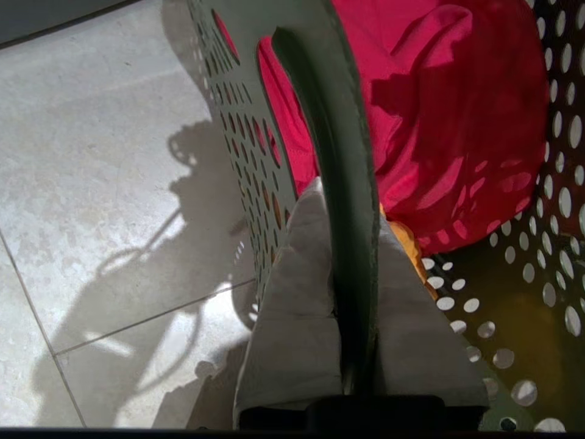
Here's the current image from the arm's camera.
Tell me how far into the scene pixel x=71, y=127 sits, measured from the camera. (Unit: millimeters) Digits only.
567
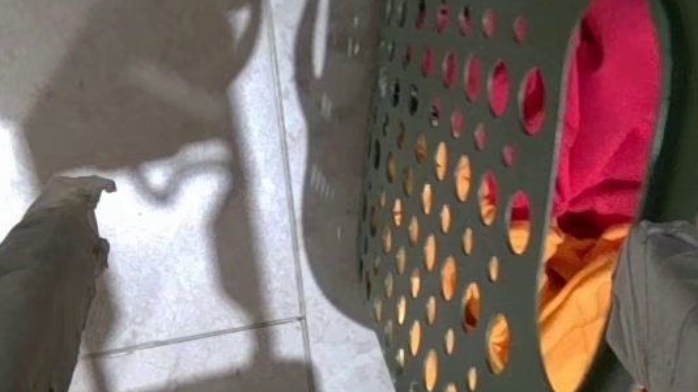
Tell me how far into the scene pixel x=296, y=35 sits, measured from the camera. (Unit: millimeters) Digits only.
558
